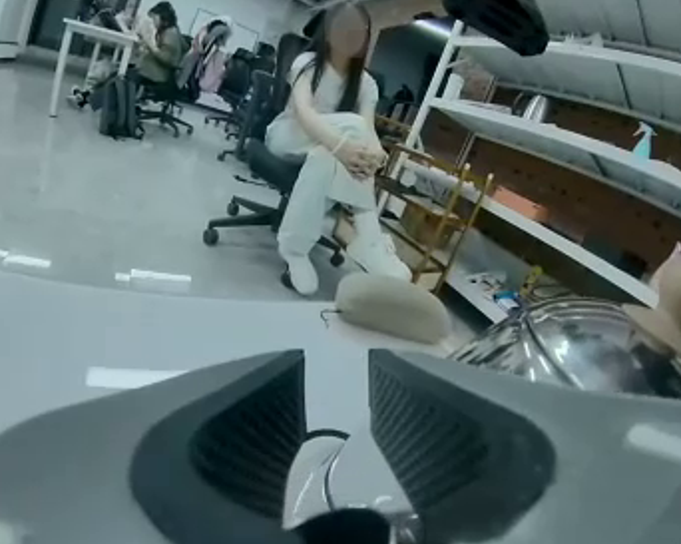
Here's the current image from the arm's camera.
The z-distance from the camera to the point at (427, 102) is 1.574m.
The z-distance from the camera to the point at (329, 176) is 0.907m.
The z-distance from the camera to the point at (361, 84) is 1.048m.
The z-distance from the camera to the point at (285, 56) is 1.108m.
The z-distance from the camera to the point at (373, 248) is 0.967m.
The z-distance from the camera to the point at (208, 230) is 1.143m.
